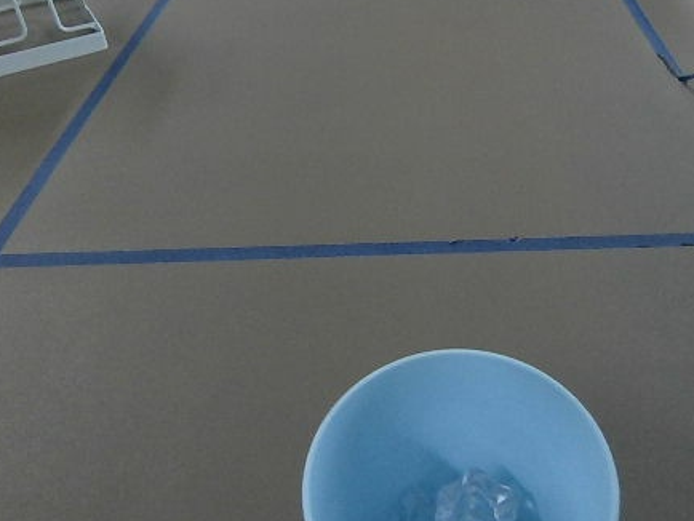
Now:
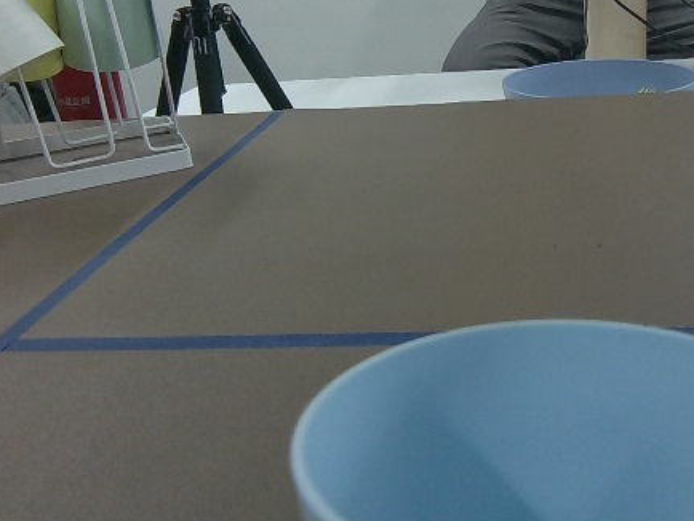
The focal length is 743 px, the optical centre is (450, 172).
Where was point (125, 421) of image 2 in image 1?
[119, 332]
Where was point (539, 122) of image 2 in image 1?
out of view
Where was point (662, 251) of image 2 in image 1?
[536, 161]
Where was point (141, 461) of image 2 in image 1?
[141, 366]
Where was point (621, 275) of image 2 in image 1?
[502, 186]
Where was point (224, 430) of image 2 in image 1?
[201, 338]
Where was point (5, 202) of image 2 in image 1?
out of view
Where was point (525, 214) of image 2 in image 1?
[425, 118]
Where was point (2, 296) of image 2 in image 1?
out of view
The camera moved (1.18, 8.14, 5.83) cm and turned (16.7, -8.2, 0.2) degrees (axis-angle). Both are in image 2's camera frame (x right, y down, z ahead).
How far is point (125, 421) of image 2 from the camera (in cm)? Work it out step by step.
Same point in image 1: (119, 332)
Lens distortion: small
Corrected for the turn = (119, 332) rotated by (-16.7, 8.2, -0.2) degrees = (212, 566)
Shift in y = 566 - 421 = 145 px
Pixels from centre = 566 - 172 = 394 px
Depth = (focal length × move down - pixels from centre × move ahead) / shift = (743 × 8.14 - 394 × 5.83) / 145 = (6048.02 - 2297.02) / 145 = 3751 / 145 = 25.9 cm
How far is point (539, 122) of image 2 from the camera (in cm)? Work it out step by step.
Same point in image 1: out of view, so can't triangulate
Estimated depth ≈ 59.6 cm
